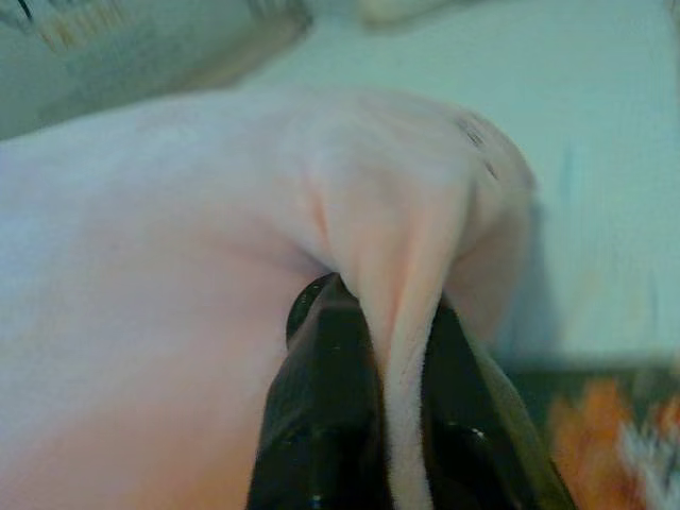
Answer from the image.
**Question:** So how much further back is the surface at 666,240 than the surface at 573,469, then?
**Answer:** 0.091 m

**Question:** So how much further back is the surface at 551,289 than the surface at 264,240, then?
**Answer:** 0.155 m

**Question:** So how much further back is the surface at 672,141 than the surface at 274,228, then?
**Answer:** 0.227 m

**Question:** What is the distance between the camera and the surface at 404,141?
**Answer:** 0.117 m

